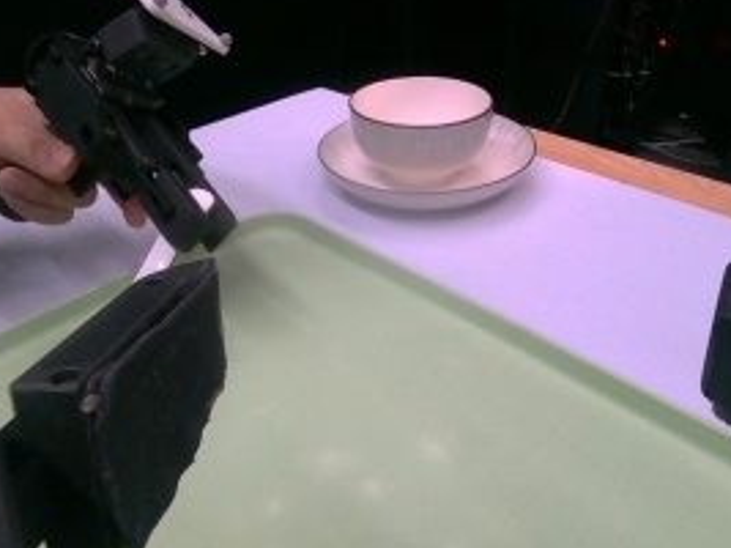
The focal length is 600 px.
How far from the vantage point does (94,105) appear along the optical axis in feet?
1.01

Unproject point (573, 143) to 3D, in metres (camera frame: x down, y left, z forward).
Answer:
(-0.134, -0.216, 0.600)

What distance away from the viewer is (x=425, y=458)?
0.884 feet

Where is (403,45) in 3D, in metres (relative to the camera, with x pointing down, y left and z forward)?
(-0.530, -0.091, 1.367)

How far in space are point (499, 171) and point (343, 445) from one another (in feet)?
0.88

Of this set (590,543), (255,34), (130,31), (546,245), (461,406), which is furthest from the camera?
(255,34)

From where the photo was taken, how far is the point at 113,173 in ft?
1.04

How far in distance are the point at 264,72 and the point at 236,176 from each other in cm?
66.7

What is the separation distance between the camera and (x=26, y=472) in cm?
6.4

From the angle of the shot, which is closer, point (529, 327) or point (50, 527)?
point (50, 527)

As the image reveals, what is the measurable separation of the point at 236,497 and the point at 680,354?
238 mm

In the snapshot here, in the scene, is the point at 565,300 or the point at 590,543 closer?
the point at 590,543

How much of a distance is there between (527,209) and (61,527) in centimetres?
42.5

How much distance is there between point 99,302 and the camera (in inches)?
15.08

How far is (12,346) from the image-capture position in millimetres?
351

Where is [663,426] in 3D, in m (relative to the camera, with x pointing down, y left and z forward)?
(0.071, -0.140, 0.270)

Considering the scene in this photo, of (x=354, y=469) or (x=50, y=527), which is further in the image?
(x=354, y=469)

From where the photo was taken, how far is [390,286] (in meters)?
0.38

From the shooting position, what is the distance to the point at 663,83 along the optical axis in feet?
6.46

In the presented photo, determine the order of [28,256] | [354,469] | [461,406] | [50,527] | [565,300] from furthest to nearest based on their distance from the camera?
1. [28,256]
2. [565,300]
3. [461,406]
4. [354,469]
5. [50,527]

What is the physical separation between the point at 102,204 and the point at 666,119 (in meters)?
2.03

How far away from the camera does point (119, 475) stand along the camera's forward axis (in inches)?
2.67

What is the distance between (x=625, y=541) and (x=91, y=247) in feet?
1.30
